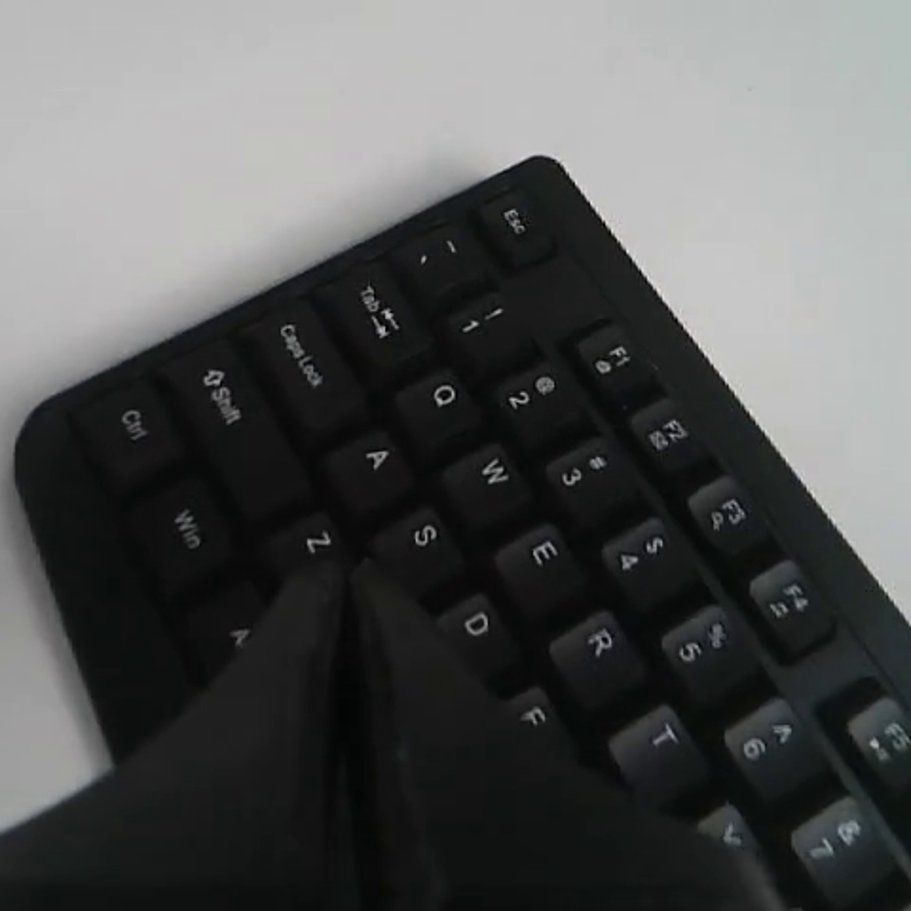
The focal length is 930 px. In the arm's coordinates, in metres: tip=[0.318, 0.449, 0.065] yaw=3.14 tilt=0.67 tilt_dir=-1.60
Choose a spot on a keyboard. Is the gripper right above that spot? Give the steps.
Keyboard: pixel (471, 407)
Spot straight below the gripper: (323, 696)
Offset right in the picture ≈ 0.029 m
Offset up in the picture ≈ 0.057 m
Picture right, in the arm's axes = (cos(yaw), sin(yaw)) = (cos(3.14), sin(3.14)) = (-1.000, 0.002)
Picture up, in the arm's axes = (-sin(yaw), cos(yaw)) = (-0.002, -1.000)
Move = offset right × picture right + offset up × picture up = 0.029 × (-1.000, 0.002) + 0.057 × (-0.002, -1.000) = (-0.029, -0.057) m
New position = tip + move = (0.318, 0.449) + (-0.029, -0.057) = (0.289, 0.392) m
Length of the move = √((-0.029)² + (-0.057)²) = 0.064 m
Lined up (within 0.02 m)? 0.064 ≥ 0.02, so no
